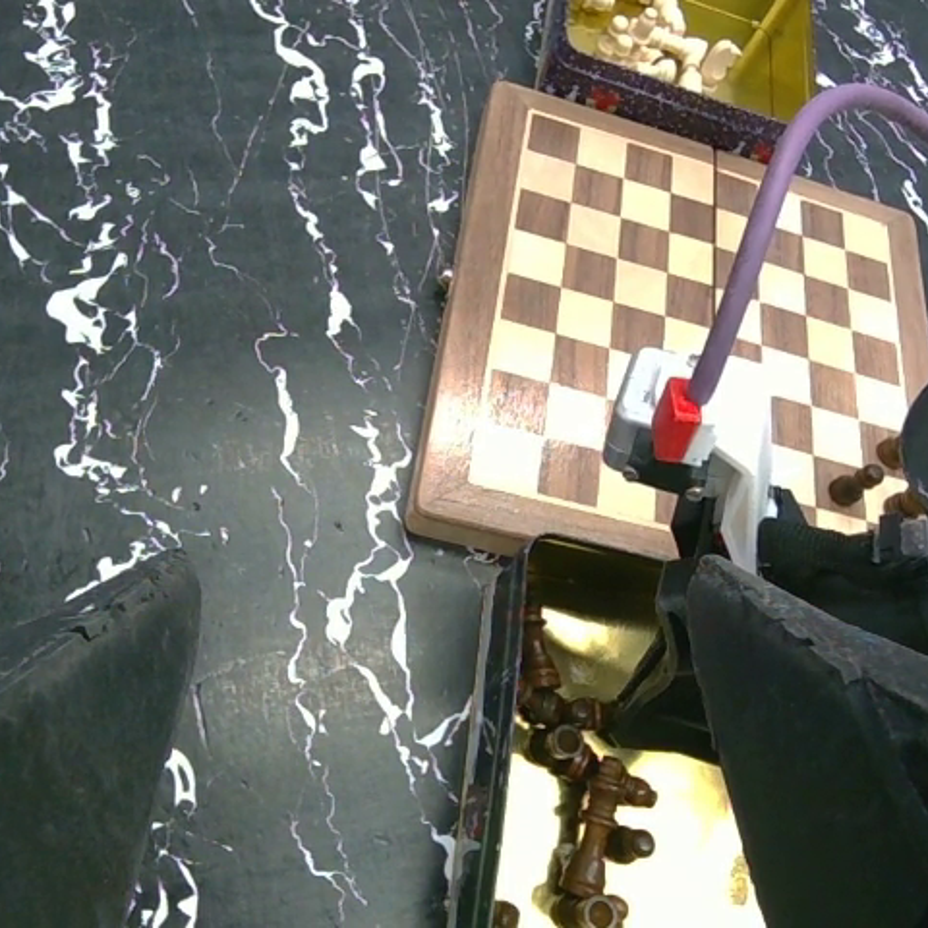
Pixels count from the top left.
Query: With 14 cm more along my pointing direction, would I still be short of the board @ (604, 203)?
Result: yes
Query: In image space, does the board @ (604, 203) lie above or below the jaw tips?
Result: above
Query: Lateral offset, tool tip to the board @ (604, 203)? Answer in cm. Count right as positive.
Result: +8.7
